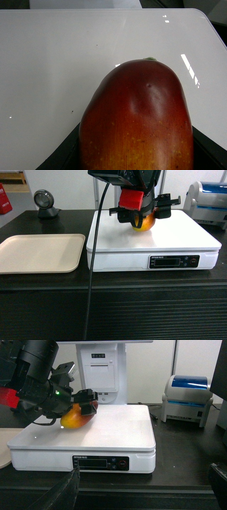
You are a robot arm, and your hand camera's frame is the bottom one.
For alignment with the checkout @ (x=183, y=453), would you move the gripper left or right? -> Right.
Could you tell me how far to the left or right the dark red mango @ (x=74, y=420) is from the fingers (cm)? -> Left by 14.0 centimeters.
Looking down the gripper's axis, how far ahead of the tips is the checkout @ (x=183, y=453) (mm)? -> 319 millimeters.
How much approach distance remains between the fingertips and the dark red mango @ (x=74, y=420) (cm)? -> 27.0 centimeters.
